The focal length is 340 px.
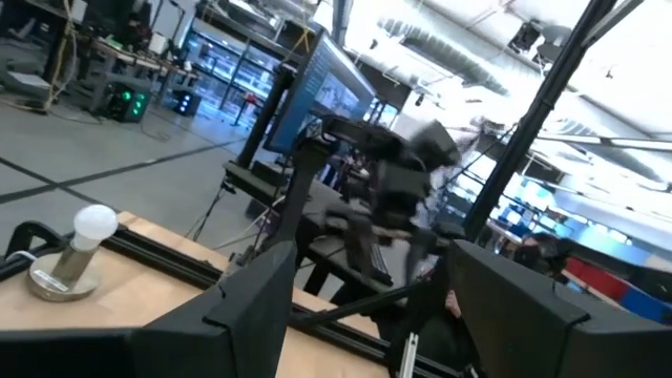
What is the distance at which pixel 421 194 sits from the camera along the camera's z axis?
0.42m

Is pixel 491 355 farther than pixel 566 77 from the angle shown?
No

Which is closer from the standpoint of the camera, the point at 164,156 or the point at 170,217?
the point at 170,217

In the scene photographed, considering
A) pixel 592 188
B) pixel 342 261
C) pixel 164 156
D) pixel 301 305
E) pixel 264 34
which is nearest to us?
pixel 301 305

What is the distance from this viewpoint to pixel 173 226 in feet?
8.77

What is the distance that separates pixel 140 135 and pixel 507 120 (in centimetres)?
493.8

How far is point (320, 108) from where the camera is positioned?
1282 mm

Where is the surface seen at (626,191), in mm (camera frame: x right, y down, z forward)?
(4080, -13, 4773)

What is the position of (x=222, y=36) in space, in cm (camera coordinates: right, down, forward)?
(-185.9, -249.1, 538.6)

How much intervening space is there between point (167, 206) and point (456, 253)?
10.488 feet

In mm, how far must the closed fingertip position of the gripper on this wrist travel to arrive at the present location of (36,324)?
596

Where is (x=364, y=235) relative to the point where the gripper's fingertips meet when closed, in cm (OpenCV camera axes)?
(2.3, 3.5, 31.9)

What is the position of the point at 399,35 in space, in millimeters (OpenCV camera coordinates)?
(783, -2030, 4368)

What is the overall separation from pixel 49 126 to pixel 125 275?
3575 millimetres

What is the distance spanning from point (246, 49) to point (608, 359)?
19.763 ft

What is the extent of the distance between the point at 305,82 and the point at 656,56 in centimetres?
350.3

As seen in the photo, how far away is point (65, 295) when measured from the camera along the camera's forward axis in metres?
0.53

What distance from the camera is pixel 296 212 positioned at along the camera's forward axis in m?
0.76

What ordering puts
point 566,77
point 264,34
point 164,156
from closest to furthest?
1. point 566,77
2. point 164,156
3. point 264,34

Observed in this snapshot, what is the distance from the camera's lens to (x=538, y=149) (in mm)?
5043

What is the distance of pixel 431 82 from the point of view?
16.872 feet

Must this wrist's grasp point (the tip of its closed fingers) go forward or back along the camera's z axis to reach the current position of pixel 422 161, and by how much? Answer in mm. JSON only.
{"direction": "forward", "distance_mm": 353}

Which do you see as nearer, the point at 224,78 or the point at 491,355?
the point at 491,355

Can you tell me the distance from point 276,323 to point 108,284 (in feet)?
2.22

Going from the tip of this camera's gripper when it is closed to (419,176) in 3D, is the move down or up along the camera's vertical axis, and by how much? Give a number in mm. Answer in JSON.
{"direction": "up", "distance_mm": 39}

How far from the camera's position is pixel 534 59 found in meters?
3.78

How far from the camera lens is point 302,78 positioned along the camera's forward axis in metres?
1.09
